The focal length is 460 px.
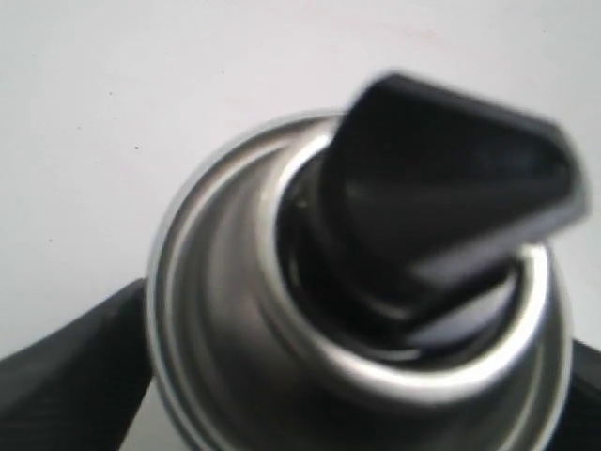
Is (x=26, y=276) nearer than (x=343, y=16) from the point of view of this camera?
Yes

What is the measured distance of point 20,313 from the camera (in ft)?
0.61

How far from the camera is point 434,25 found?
26.0 cm

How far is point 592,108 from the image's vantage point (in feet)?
0.82

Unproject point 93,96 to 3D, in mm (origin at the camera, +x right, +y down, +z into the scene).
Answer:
(-101, -53, 229)

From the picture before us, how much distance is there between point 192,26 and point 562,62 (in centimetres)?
20.3

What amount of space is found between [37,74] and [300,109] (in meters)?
0.13

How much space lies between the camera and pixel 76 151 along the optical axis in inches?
8.49

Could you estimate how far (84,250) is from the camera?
0.20 m

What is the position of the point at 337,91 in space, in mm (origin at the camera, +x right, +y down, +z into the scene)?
(20, -59, 241)

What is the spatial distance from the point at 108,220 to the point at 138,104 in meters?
0.06

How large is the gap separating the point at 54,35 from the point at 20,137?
0.197 ft

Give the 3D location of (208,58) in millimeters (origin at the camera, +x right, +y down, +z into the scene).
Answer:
(-47, -77, 244)

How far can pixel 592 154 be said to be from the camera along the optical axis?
9.44 inches

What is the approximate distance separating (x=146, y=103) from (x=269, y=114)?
0.06m

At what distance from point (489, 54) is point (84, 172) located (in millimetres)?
215

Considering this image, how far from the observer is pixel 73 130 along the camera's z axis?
0.22m

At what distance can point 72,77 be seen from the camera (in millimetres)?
231

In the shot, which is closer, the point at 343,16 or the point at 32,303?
the point at 32,303

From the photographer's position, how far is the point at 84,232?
0.20 meters
